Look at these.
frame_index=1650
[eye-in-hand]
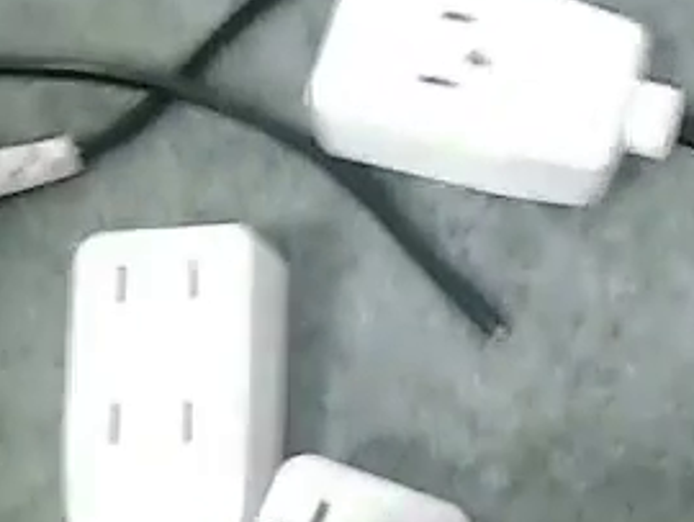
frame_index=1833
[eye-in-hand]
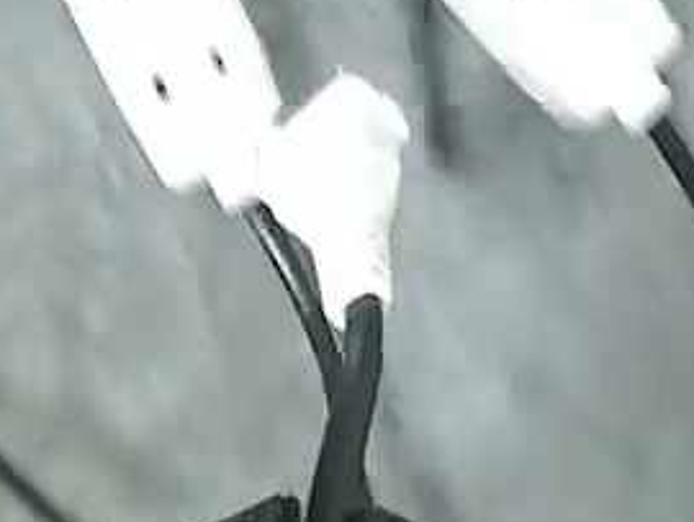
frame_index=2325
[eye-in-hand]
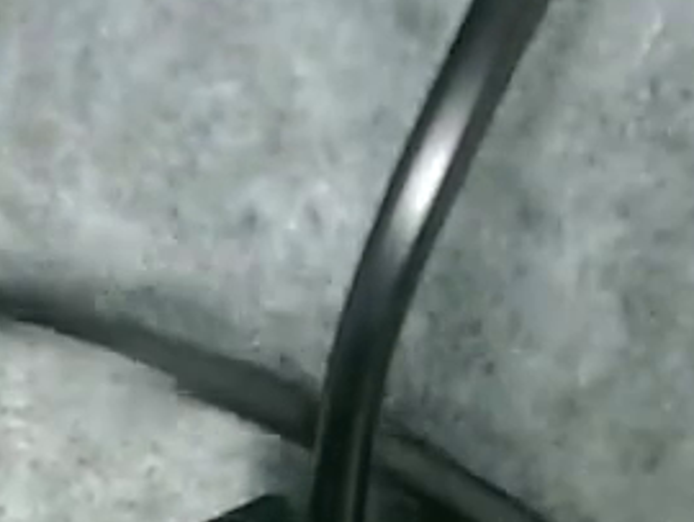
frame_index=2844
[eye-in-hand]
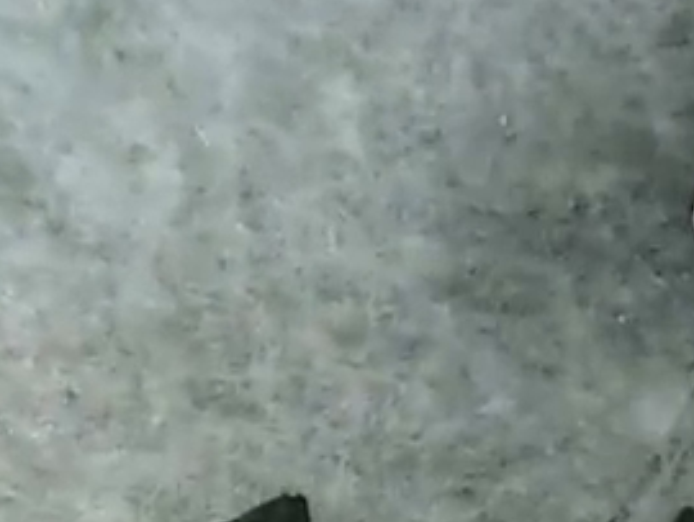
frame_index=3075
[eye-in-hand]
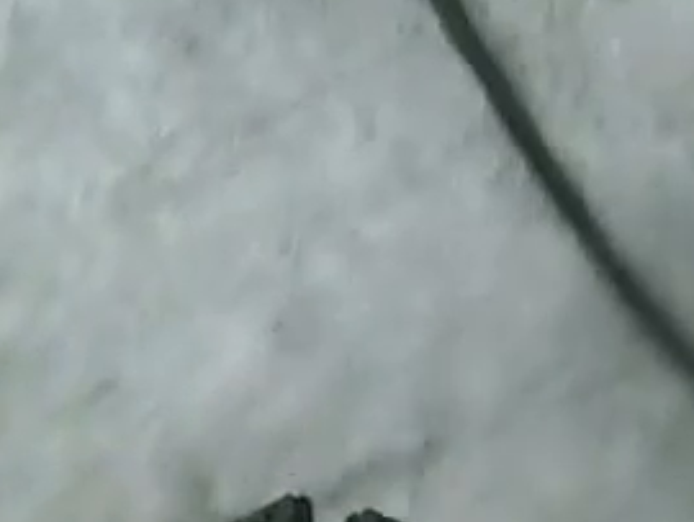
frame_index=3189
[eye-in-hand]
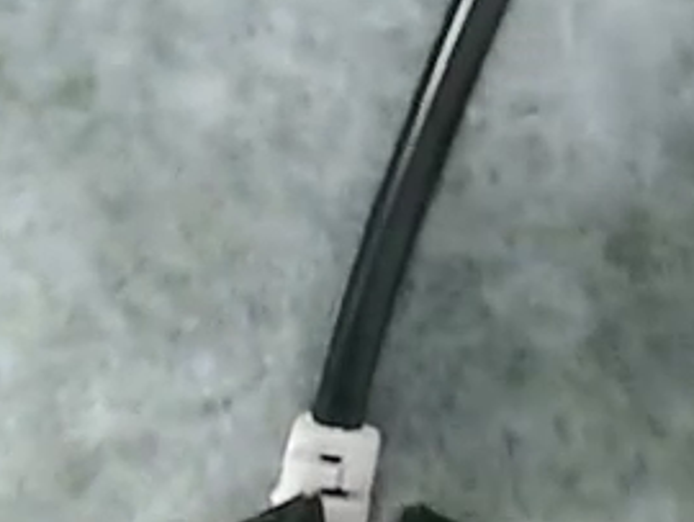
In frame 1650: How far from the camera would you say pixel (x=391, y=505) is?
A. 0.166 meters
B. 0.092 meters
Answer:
A
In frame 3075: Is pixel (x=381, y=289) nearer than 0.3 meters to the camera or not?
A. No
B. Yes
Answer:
B
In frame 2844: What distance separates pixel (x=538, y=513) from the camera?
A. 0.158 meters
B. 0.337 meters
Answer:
A
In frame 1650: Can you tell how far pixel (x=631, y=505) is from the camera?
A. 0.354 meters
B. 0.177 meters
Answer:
B
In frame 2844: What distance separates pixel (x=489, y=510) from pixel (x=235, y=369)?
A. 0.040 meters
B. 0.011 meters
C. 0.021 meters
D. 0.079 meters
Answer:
A
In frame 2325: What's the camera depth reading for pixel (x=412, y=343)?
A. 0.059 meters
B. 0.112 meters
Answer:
B
